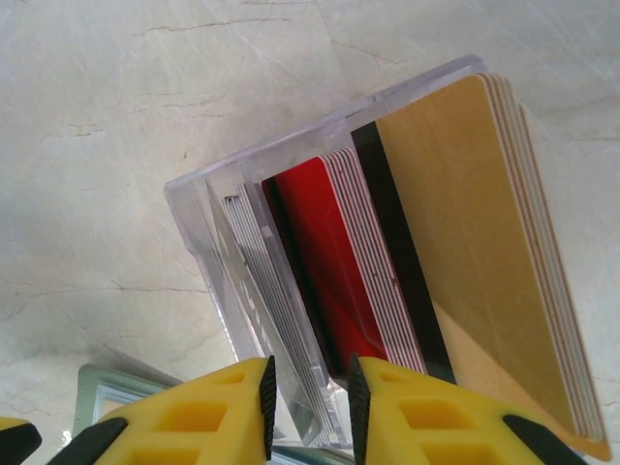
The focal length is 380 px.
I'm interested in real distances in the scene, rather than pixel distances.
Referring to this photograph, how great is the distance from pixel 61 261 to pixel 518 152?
0.224 m

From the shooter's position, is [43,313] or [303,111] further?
[43,313]

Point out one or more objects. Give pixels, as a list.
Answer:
- red card (325, 271)

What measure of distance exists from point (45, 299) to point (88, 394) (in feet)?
0.198

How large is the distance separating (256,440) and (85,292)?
0.180 m

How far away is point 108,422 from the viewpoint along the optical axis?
6.3 cm

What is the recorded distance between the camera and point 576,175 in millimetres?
136

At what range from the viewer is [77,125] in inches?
7.33

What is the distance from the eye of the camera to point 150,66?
0.555 ft

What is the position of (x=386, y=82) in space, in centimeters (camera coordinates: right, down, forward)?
(3.1, -5.8, 14.6)

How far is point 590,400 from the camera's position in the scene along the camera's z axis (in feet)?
0.283

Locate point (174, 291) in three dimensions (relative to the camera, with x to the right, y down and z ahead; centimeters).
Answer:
(-6.6, 2.9, 19.3)

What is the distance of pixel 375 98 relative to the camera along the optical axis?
145 mm

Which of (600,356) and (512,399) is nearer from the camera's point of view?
(512,399)

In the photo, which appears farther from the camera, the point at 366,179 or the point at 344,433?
the point at 344,433

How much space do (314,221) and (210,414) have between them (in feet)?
0.188

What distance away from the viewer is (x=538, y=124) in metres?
0.136

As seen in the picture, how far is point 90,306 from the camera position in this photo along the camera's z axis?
0.211m
